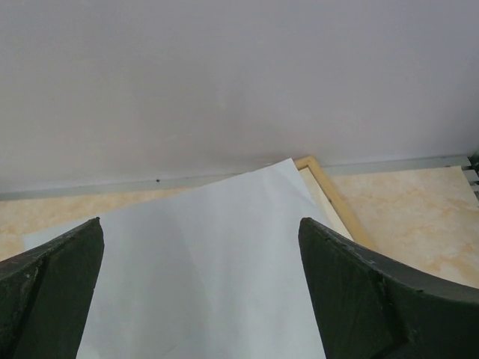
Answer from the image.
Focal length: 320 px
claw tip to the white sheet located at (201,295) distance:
338 millimetres
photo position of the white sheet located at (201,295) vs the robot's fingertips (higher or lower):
lower
